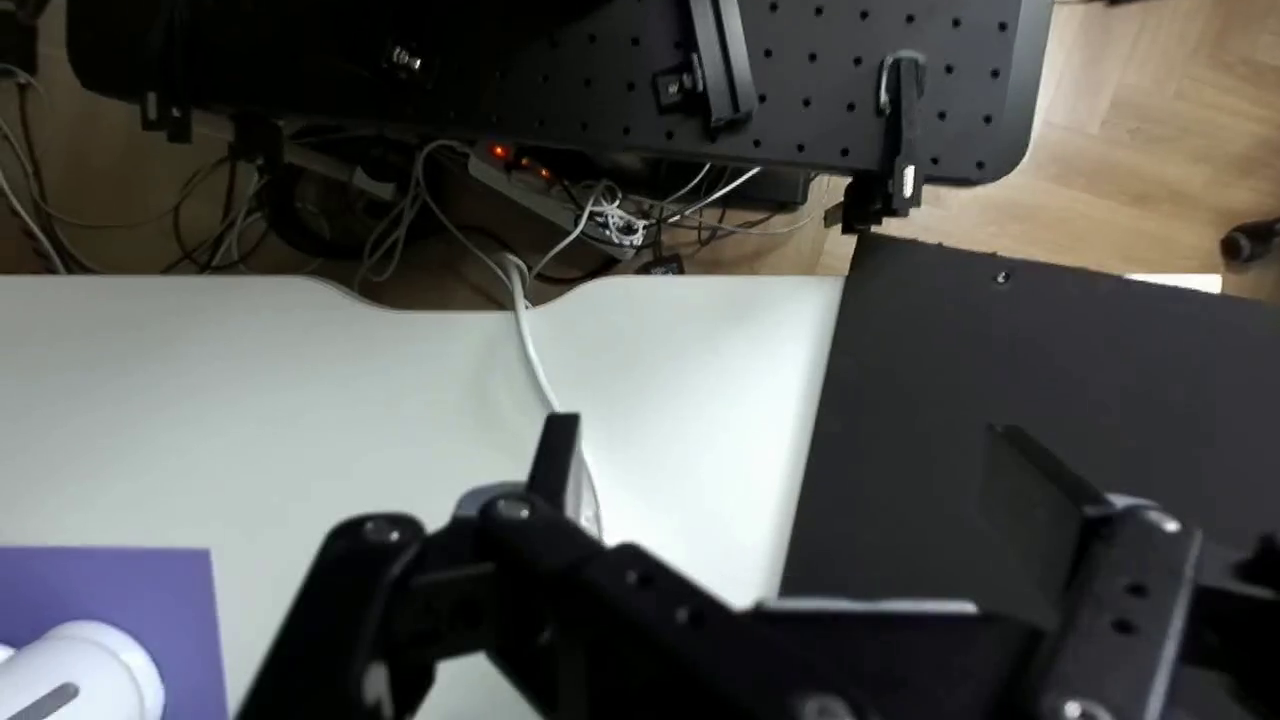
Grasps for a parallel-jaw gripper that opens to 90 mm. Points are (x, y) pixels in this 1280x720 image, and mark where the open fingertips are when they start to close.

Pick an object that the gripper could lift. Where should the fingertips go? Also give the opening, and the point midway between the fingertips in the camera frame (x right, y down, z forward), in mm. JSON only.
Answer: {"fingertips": [[877, 137], [927, 138]], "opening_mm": 37, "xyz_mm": [195, -172, 559]}

